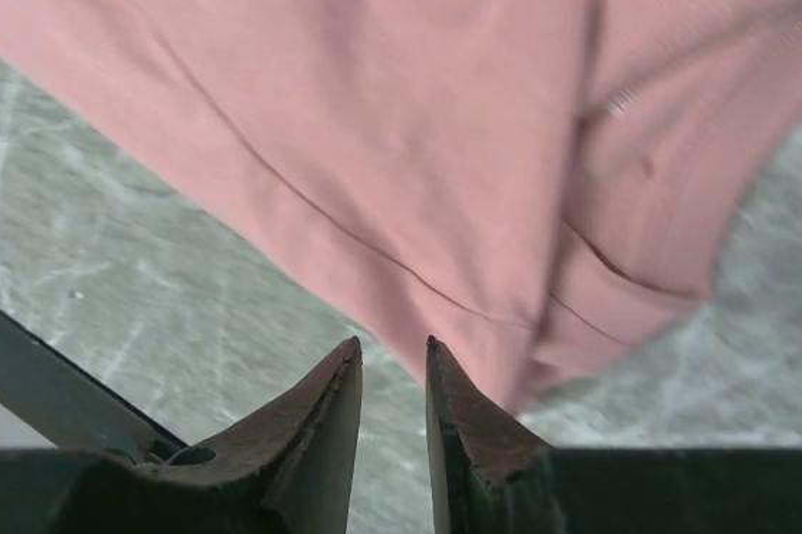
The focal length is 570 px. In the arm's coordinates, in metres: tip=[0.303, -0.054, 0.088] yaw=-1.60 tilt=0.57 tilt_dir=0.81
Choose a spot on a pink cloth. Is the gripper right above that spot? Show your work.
Pink cloth: pixel (395, 112)
Where the gripper would land: (469, 264)
Gap right in the picture ≈ -0.029 m
Gap up in the picture ≈ 0.047 m
Picture right, in the arm's axes = (cos(yaw), sin(yaw)) = (cos(-1.60), sin(-1.60)) = (-0.029, -1.000)
Picture up, in the arm's axes = (-sin(yaw), cos(yaw)) = (1.000, -0.029)
Move = gap right * picture right + gap up * picture up = -0.029 * (-0.029, -1.000) + 0.047 * (1.000, -0.029) = (0.048, 0.028) m
New position = tip + move = (0.303, -0.054) + (0.048, 0.028) = (0.351, -0.026) m
Distance to move = sqrt(0.048^2 + 0.028^2) = 0.056 m
Lined up (within 0.02 m)? 0.056 >= 0.02, so no
